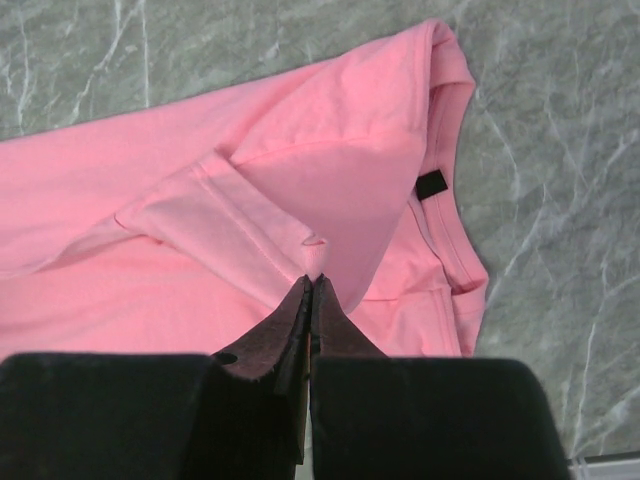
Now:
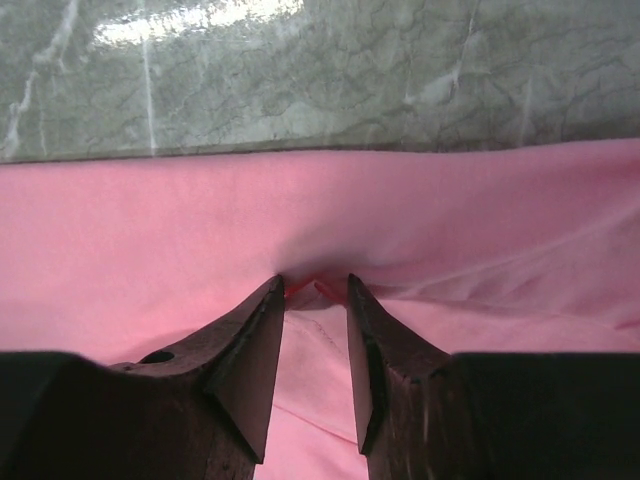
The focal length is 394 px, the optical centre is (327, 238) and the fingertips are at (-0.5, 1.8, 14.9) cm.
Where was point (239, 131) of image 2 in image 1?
[188, 88]
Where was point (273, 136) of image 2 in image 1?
[204, 87]
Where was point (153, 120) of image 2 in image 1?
[148, 88]
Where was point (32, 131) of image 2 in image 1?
[86, 106]
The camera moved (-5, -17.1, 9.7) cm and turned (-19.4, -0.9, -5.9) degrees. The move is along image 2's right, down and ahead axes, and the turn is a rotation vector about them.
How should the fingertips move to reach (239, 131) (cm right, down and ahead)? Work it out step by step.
In image 1: (188, 88)
Lens distortion: small
Without the rotation = (188, 88) rotated by (19.4, 0.9, 5.9) degrees = (191, -112)
Shift in y = -112 − 131 = -243 px
Pixels from centre = -112 − 238 = -350 px
Depth = (focal length × move down − pixels from centre × move ahead) ÷ shift = (394 × (-17.1) − (-350) × 9.7) ÷ (-243) = (-6737.4 − (-3395)) ÷ (-243) = -3342.4 ÷ (-243) = 13.8 cm
Right of the camera = (x − centre x) × depth ÷ focal length = (239 − 327) × 13.8 ÷ 394 = -3.1 cm
Down from the camera = (y − centre y) × depth ÷ focal length = (131 − 238) × 13.8 ÷ 394 = -3.7 cm
Offset = (right, down, depth) − fingertips = (-3.1, -3.7, 13.8) − (-0.5, 1.8, 14.9) = (-2.6, -5.5, -1.1) cm
Between the fingers? no
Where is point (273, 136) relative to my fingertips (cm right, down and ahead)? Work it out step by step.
In image 1: (204, 87)
Lens distortion: small
Without the rotation = (204, 87) rotated by (19.4, 0.9, 5.9) degrees = (211, -111)
Shift in y = -111 − 136 = -247 px
Pixels from centre = -111 − 238 = -349 px
Depth = (focal length × move down − pixels from centre × move ahead) ÷ shift = (394 × (-17.1) − (-349) × 9.7) ÷ (-247) = (-6737.4 − (-3385.3)) ÷ (-247) = -3352.1 ÷ (-247) = 13.6 cm
Right of the camera = (x − centre x) × depth ÷ focal length = (273 − 327) × 13.6 ÷ 394 = -1.9 cm
Down from the camera = (y − centre y) × depth ÷ focal length = (136 − 238) × 13.6 ÷ 394 = -3.5 cm
Offset = (right, down, depth) − fingertips = (-1.9, -3.5, 13.6) − (-0.5, 1.8, 14.9) = (-1.4, -5.3, -1.3) cm
Between the fingers? no
